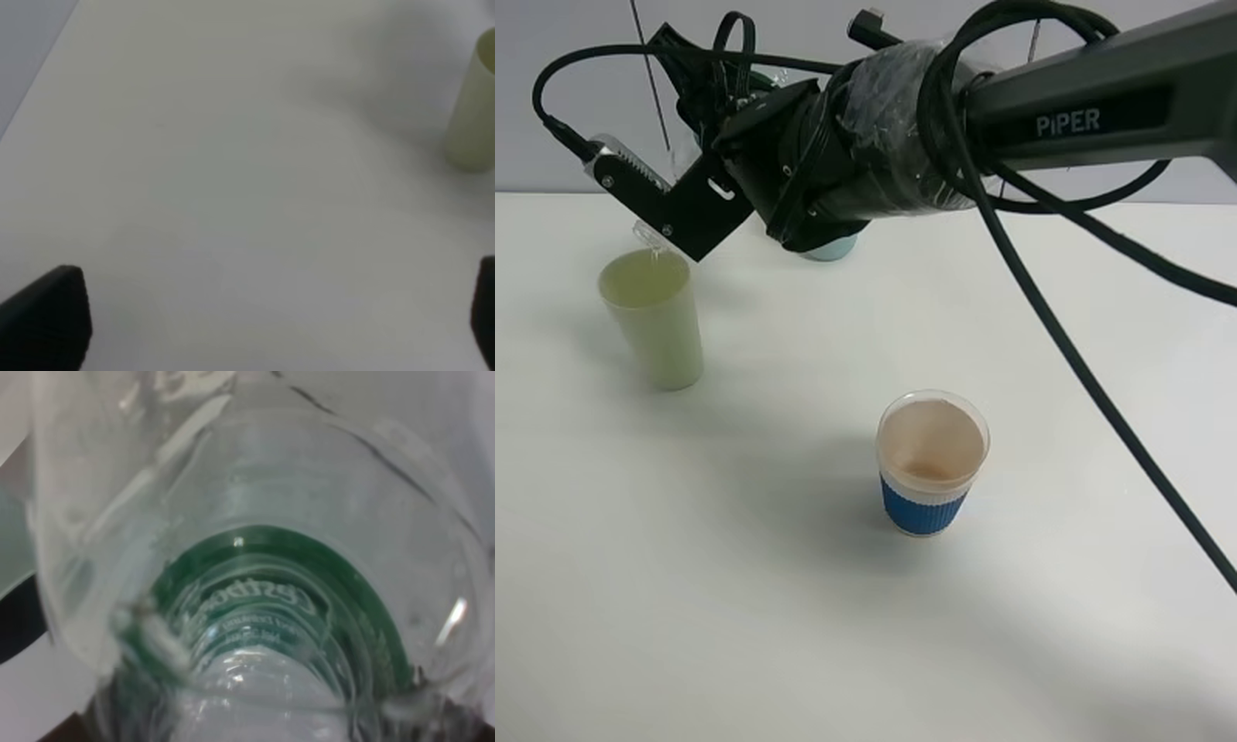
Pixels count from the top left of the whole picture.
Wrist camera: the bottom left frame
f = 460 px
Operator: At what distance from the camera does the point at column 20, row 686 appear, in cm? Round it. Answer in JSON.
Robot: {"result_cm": 33}
